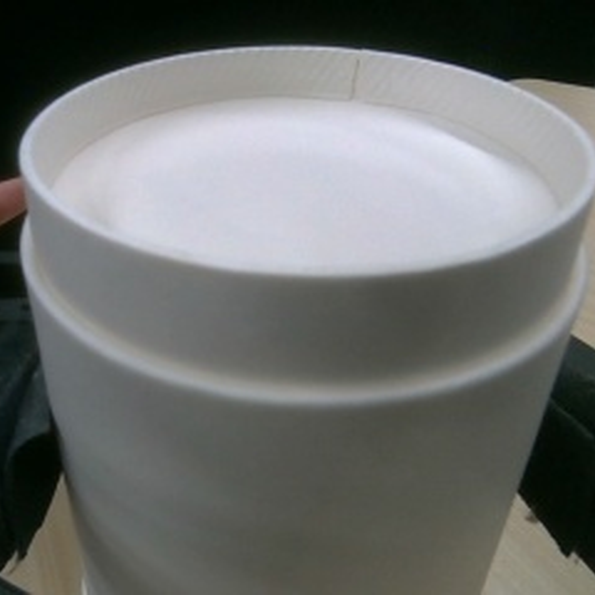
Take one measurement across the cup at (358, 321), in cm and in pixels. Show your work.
Physical size ≈ 5.6 cm
Opposite edges: (35, 321), (571, 321)
Apparent size = 571 - 35 = 536 px
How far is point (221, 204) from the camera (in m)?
0.07
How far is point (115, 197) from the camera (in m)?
0.07
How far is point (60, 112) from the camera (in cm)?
6.9
